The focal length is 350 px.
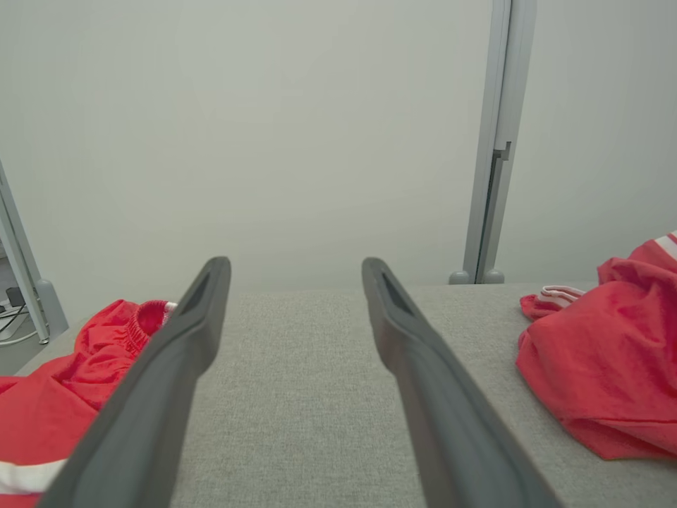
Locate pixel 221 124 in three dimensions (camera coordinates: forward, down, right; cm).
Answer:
(63.0, -24.5, -22.1)

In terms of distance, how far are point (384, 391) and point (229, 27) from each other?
24.30 inches

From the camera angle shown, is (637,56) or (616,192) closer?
(637,56)

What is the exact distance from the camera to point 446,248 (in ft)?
2.429

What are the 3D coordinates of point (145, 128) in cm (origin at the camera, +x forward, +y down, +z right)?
(62.9, -24.2, -37.2)

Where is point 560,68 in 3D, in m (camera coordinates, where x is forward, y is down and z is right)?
(0.607, -0.318, 0.380)

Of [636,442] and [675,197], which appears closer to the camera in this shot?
[636,442]

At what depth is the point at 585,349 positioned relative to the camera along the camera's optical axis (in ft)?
0.812

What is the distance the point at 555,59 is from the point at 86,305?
1.105 m

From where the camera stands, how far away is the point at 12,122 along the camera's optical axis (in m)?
0.614

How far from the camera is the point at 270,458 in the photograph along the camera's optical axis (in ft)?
0.765

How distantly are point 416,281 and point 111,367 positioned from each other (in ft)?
2.024

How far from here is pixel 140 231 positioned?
0.715 meters

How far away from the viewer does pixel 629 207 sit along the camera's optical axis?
70.9 cm

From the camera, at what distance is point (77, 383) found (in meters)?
0.234

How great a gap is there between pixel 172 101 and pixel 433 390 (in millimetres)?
706

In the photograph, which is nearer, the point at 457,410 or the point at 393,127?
the point at 457,410

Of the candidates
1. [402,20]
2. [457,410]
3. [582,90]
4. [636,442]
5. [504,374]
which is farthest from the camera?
[582,90]

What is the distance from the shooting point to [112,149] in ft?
2.109

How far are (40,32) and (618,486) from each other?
954 millimetres

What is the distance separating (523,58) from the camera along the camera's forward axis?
0.602 metres

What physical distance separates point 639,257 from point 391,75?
0.466m

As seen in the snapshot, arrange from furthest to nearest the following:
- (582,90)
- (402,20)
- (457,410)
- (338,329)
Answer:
(582,90) > (402,20) > (338,329) > (457,410)
